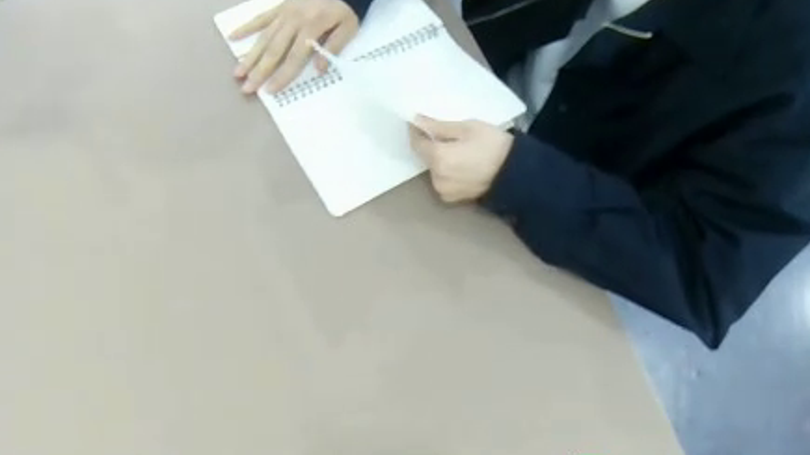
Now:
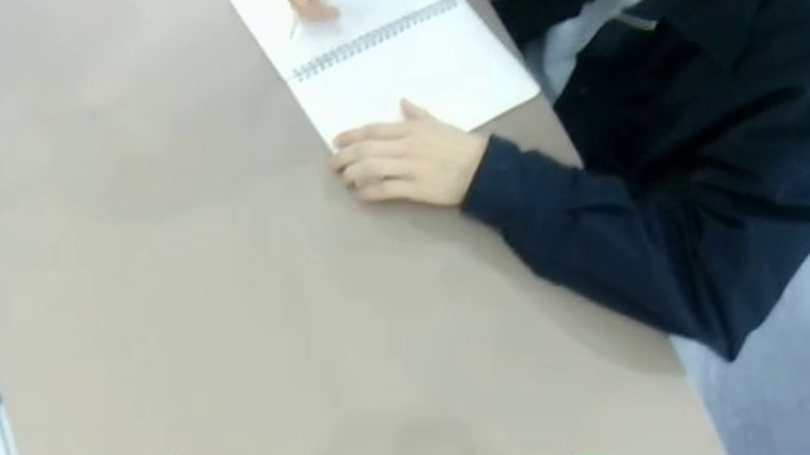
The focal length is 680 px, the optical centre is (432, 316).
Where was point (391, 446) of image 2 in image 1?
out of view
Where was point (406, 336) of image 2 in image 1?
[383, 359]
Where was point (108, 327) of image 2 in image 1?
[91, 345]
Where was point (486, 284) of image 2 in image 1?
[462, 309]
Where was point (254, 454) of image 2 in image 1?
out of view
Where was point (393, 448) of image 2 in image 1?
out of view
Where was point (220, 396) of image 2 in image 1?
[200, 415]
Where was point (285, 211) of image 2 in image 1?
[266, 235]
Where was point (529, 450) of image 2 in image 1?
out of view
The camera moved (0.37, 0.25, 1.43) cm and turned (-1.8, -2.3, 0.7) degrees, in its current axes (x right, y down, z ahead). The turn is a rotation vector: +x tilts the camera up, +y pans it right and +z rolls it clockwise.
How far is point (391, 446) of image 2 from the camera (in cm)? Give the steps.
Same point in image 1: out of view, so can't triangulate
Estimated depth ≈ 55.7 cm
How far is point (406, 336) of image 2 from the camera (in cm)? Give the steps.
Same point in image 1: (383, 359)
Lens distortion: small
With the camera's turn undone = (383, 359) rotated by (1.8, 2.3, -0.7) degrees = (411, 338)
Disparity in x = 411 − 406 = 5 px, too small to triangulate
Estimated depth ≈ 58.0 cm
